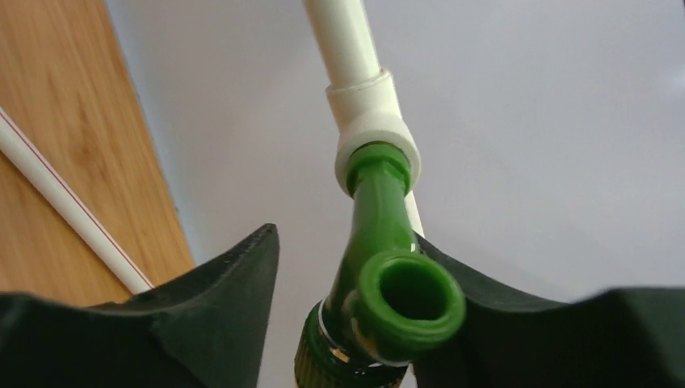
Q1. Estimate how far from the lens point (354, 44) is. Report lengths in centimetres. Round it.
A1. 16 cm

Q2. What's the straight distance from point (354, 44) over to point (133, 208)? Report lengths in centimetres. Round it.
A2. 51 cm

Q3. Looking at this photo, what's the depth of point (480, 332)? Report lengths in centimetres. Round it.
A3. 6 cm

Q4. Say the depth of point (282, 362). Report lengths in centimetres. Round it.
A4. 68 cm

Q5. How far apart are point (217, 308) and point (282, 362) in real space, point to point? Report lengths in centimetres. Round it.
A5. 68 cm

